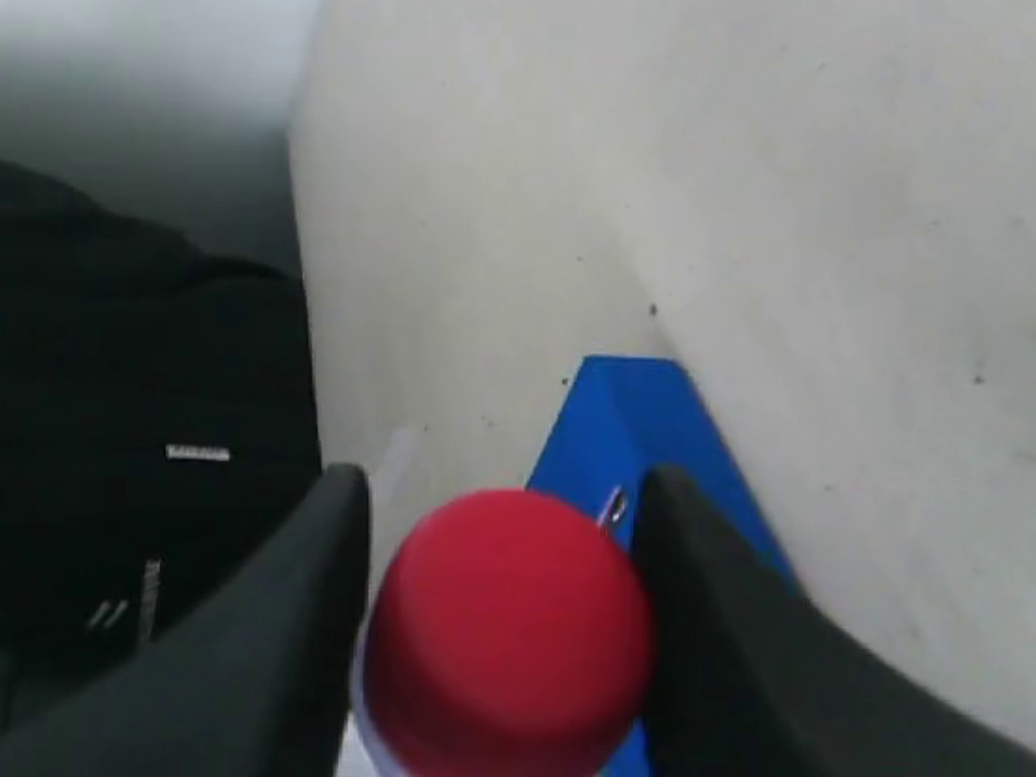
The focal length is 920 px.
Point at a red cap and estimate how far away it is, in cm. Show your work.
Location: (510, 646)
Edges: (369, 634), (651, 634)
Size in pixels = 651 - 369 = 282 px
True size: about 2.9 cm
Depth = focal length * true size / size in pixels = 920 * 2.9 / 282 = 9.5 cm
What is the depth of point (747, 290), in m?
0.184
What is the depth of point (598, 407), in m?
0.189
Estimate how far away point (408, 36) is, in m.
0.445
